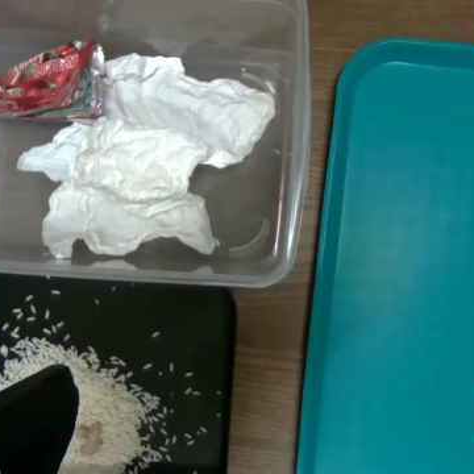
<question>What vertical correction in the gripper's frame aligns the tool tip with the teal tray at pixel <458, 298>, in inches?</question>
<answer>down 4.9 inches</answer>
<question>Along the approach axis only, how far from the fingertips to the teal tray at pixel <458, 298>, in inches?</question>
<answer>about 8.7 inches</answer>
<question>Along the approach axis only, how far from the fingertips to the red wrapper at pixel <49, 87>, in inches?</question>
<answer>about 10.4 inches</answer>
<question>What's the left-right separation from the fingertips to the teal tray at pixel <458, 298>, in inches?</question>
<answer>right 5.6 inches</answer>
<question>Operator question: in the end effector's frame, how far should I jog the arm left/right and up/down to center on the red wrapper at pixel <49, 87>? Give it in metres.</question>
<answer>left 0.175 metres and up 0.034 metres</answer>
